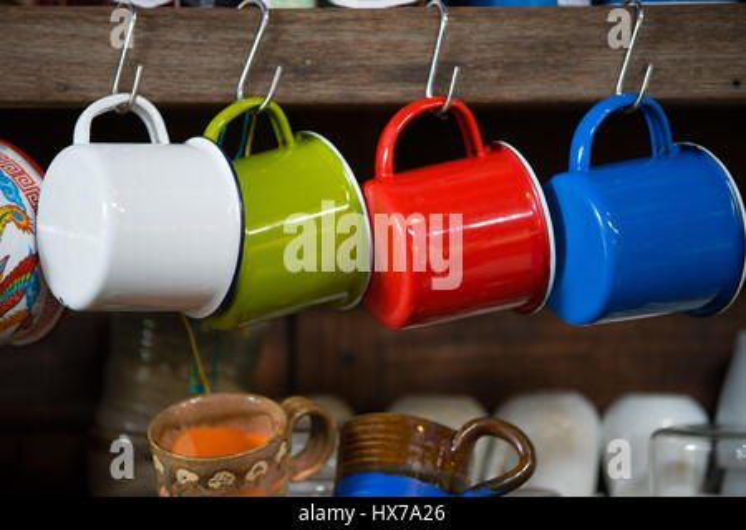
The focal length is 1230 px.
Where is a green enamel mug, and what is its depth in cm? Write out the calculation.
Position in the image: (294, 226)
Edge pixels: (274, 103), (300, 308)
Size in pixels = sqrt((300 - 274)^2 + (308 - 103)^2) = 207 px
Physical size: about 10.1 cm
Depth = focal length * physical size / size in pixels = 1230 * 10.1 / 207 = 60.0 cm
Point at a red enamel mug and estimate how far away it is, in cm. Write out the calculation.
Position in the image: (456, 231)
Edge pixels: (436, 98), (469, 313)
Size in pixels = sqrt((469 - 436)^2 + (313 - 98)^2) = 218 px
Physical size: about 10.8 cm
Depth = focal length * physical size / size in pixels = 1230 * 10.8 / 218 = 60.9 cm
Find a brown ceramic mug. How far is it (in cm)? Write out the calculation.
Position in the image: (421, 457)
Edge pixels: (339, 457), (534, 457)
Size in pixels = 534 - 339 = 195 px
Physical size: about 10.4 cm
Depth = focal length * physical size / size in pixels = 1230 * 10.4 / 195 = 65.6 cm
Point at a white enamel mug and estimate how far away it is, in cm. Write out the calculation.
Position in the image: (140, 221)
Edge pixels: (45, 183), (237, 260)
Size in pixels = sqrt((237 - 45)^2 + (260 - 183)^2) = 207 px
Physical size: about 9.8 cm
Depth = focal length * physical size / size in pixels = 1230 * 9.8 / 207 = 58.2 cm
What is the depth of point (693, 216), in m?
0.611
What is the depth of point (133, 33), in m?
0.626
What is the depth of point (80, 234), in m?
0.583
